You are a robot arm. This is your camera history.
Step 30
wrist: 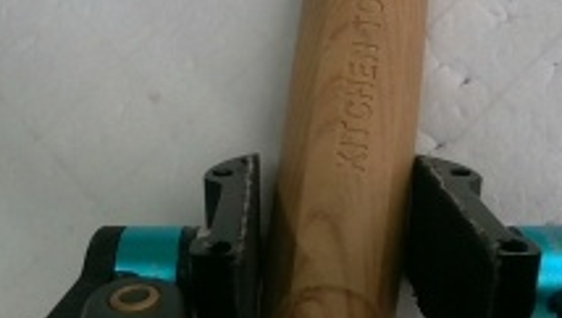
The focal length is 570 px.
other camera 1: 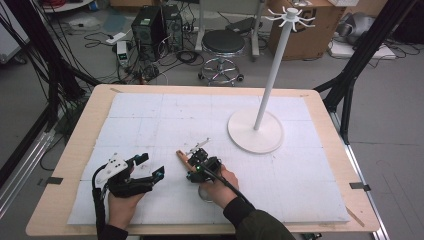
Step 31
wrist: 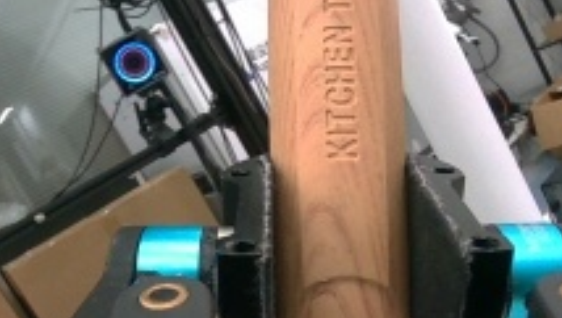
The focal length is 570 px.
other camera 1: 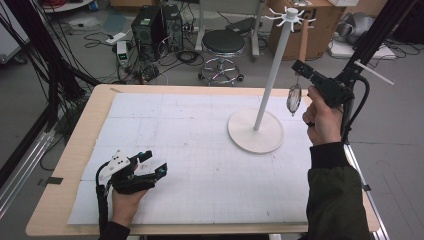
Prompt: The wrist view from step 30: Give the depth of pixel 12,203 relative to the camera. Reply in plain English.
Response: Pixel 12,203 sits about 0.114 meters away.

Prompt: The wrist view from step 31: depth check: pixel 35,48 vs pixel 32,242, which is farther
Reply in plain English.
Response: Pixel 35,48, by depth.

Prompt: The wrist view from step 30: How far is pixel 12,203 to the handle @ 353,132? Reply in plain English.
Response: roughly 0.070 meters

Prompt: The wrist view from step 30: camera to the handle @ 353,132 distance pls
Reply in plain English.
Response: I'd say 0.098 meters.

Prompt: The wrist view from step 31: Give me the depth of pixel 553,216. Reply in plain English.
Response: Close to 1.588 meters.

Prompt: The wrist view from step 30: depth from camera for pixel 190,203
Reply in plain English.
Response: About 0.112 meters from the camera.

